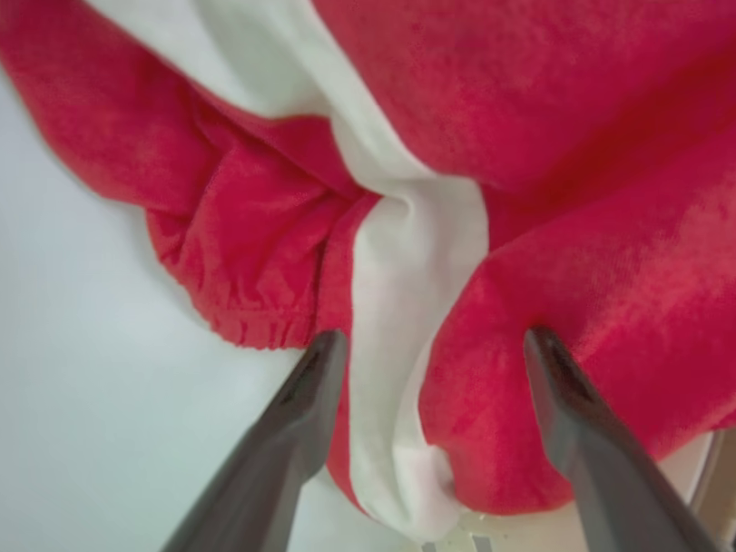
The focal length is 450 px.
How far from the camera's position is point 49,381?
0.139m

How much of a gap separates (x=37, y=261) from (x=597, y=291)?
0.497 feet

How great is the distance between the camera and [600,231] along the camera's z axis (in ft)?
0.291

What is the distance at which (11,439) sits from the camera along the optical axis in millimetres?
135

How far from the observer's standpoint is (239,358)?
0.534 feet

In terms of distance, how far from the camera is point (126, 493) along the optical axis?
150 mm

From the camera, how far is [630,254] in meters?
0.086

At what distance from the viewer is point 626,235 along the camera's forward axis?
0.283ft

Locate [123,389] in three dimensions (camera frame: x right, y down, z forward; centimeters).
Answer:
(-7.8, 3.7, 14.8)

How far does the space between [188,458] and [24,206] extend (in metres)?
0.093

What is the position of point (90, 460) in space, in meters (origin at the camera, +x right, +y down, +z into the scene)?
(-0.088, 0.059, 0.145)

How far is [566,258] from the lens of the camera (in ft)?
0.304

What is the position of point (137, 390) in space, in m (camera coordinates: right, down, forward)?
(-0.074, 0.038, 0.150)

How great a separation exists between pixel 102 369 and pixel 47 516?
48 mm

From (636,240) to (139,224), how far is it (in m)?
0.140

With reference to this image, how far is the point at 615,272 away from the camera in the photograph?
88 mm

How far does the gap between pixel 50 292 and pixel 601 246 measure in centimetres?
15.1
